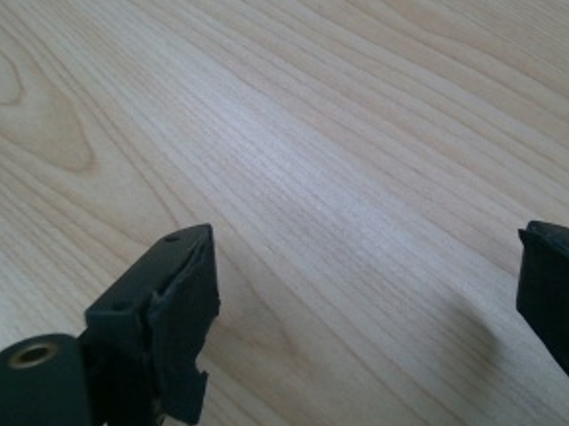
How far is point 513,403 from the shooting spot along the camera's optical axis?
102 mm

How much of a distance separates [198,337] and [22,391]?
0.03 m

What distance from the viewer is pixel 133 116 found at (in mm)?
142

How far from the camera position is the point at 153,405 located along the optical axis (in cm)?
6.5

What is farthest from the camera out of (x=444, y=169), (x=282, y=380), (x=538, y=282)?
(x=444, y=169)

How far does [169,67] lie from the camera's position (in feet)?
0.50

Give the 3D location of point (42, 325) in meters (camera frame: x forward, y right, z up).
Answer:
(0.113, -0.060, -0.028)

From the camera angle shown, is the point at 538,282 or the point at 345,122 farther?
the point at 345,122

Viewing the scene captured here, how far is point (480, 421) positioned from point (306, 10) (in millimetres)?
151

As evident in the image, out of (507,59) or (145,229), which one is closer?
(145,229)

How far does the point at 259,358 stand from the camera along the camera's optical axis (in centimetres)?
10.9

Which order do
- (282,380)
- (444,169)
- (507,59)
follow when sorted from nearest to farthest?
(282,380) → (444,169) → (507,59)

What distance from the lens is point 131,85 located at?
14.8 centimetres

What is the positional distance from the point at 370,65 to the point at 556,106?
6.9 cm

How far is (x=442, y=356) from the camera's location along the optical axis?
0.352 ft

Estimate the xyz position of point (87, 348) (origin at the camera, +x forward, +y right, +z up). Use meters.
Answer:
(0.064, -0.028, -0.019)

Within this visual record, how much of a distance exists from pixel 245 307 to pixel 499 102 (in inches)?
4.41

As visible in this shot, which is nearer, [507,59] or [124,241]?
[124,241]

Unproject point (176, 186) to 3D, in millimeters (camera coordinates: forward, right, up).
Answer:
(131, -31, 8)

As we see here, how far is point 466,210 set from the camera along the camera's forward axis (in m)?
0.13

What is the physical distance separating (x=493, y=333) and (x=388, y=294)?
3.1 centimetres

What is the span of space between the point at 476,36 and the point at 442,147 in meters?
0.06

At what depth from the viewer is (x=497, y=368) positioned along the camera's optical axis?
10.5cm
